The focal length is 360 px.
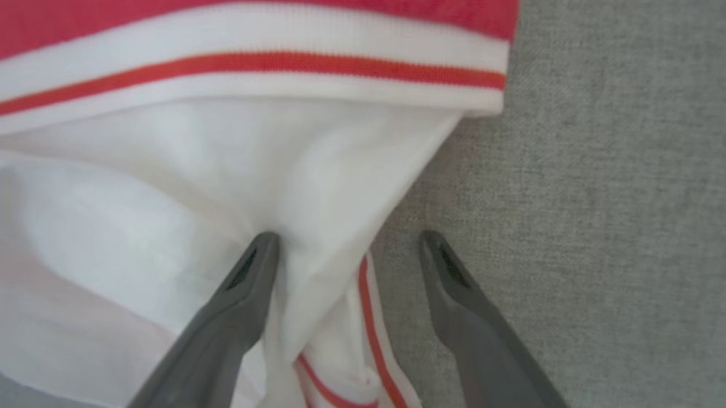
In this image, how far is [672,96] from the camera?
87 mm

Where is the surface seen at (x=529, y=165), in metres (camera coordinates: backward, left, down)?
(-0.093, -0.043, -0.010)

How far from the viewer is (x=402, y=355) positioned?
10.5cm

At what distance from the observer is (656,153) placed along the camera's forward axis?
89mm

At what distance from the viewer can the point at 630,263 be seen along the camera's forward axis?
0.093m

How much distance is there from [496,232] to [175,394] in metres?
0.081

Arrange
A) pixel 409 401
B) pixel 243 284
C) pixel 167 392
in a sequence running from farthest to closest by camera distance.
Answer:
pixel 409 401, pixel 243 284, pixel 167 392

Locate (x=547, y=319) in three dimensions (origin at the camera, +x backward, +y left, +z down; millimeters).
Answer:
(-98, -51, 32)

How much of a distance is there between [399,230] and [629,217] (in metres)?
0.060

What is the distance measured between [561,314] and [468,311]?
1.55 inches

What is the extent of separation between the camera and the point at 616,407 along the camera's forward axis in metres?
0.099

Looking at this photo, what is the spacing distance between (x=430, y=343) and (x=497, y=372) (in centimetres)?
4.1

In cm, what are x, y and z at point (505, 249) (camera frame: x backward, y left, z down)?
(-9.7, -3.8, 1.3)

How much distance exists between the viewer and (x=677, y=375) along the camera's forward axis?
9.5 centimetres

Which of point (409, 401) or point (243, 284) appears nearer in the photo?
point (243, 284)

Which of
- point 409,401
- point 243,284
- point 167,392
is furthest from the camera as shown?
point 409,401

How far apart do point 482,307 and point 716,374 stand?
0.078m

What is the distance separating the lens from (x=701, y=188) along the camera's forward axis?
0.289ft

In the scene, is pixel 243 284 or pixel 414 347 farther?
pixel 414 347

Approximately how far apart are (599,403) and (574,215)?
0.056 metres

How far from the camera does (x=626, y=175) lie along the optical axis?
0.090m

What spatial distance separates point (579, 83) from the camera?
0.089m
